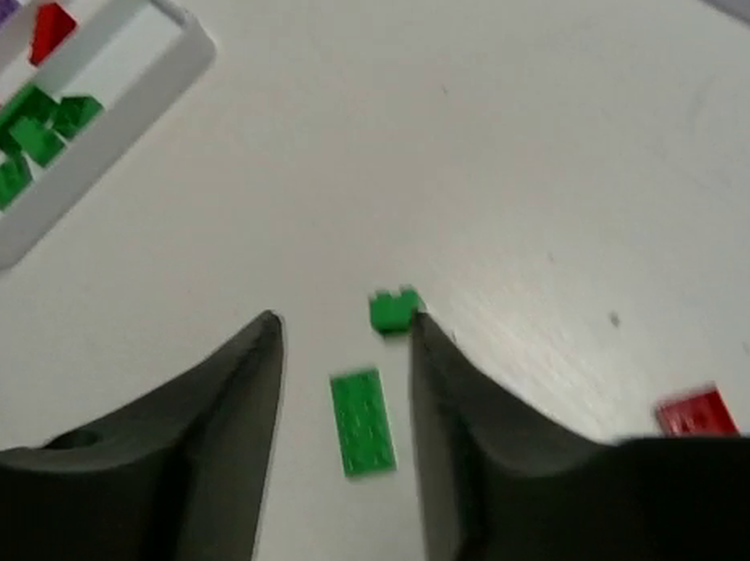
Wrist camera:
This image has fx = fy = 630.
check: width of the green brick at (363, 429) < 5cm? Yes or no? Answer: yes
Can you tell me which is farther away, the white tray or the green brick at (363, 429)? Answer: the white tray
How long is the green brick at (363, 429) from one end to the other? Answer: around 6.3cm
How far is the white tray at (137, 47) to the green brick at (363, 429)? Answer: around 40.2cm
